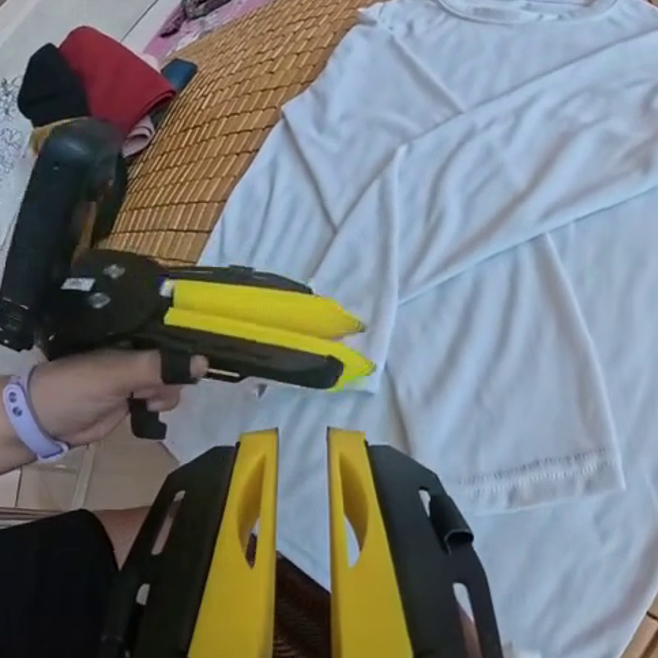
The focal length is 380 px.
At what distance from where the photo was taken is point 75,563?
22.5cm

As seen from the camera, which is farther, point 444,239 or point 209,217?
point 209,217

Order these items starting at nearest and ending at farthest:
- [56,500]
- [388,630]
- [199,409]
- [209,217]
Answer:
[388,630], [199,409], [209,217], [56,500]

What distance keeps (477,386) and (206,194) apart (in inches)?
14.22

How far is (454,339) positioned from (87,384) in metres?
0.204

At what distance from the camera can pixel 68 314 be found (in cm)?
16.6

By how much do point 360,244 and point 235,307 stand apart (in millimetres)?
131

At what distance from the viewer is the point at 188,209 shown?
434 millimetres

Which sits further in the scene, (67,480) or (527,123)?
(67,480)

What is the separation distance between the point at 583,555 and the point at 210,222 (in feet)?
1.393

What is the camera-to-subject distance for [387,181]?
0.295 metres

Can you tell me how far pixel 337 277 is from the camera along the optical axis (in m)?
0.286

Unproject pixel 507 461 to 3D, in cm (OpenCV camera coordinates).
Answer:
(9.7, 6.6, 18.4)

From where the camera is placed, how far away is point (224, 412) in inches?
11.71

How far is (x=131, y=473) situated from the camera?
1.174 metres

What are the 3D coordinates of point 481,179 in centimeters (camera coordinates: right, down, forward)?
(10.6, -10.9, 25.6)

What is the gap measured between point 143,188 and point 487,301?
528 millimetres

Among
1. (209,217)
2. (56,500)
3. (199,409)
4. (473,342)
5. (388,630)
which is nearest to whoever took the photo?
(388,630)

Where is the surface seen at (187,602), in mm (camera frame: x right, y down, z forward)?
(-26, 48, 54)

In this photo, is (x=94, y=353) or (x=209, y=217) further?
(x=209, y=217)

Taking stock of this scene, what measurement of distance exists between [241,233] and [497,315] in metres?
0.244

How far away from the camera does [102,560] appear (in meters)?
0.241

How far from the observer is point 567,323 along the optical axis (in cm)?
19.5
